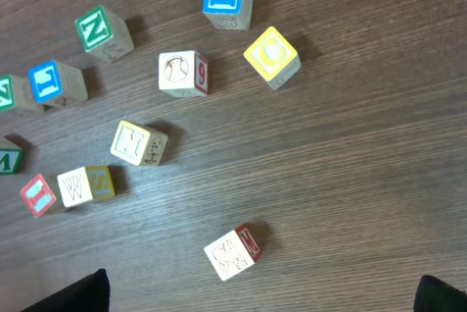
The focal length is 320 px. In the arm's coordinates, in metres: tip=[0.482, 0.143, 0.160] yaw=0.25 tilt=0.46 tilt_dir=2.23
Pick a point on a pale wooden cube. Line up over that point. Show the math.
Pale wooden cube: pixel (183, 66)
Where the gripper would land: (302, 215)
Offset right in the image ≈ -0.091 m
Offset up in the image ≈ 0.117 m
Image right, in the arm's axes = (cos(yaw), sin(yaw)) = (cos(0.25), sin(0.25)) = (0.969, 0.247)
Image up, in the arm's axes = (-sin(yaw), cos(yaw)) = (-0.247, 0.969)
Move = offset right × image right + offset up × image up = -0.091 × (0.969, 0.247) + 0.117 × (-0.247, 0.969) = (-0.117, 0.091) m
Goal = tip + move = (0.482, 0.143) + (-0.117, 0.091) = (0.365, 0.234) m
Length of the move = √((-0.117)² + 0.091²) = 0.148 m
Lined up before the move (within 0.02 m)? 0.148 ≥ 0.02, so no
